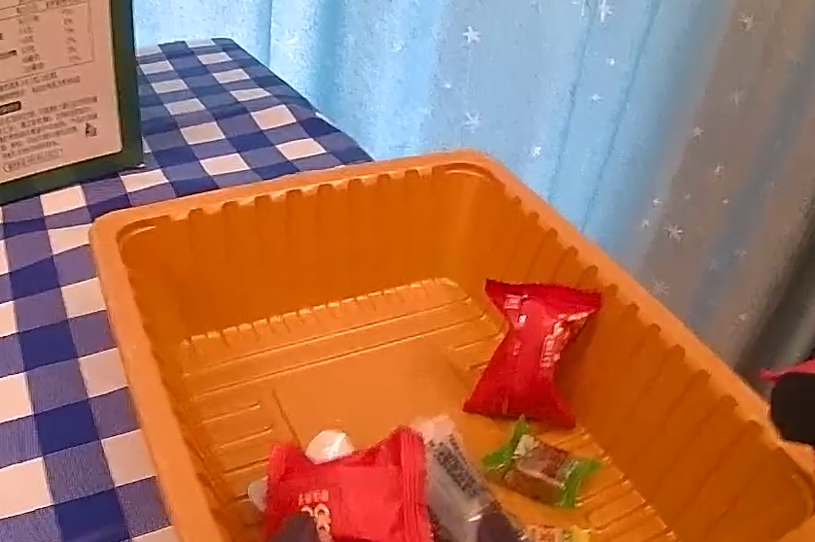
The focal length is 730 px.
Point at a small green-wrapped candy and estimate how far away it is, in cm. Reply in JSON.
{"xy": [541, 467], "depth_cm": 28.9}
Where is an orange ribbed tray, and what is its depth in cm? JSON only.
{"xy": [188, 262], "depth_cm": 32.3}
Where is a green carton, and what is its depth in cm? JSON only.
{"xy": [41, 39], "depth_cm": 36.1}
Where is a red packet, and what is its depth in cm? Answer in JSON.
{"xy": [533, 355], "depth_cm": 30.4}
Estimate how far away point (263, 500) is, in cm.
26.6
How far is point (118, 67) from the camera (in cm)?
40.2
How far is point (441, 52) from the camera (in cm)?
78.0
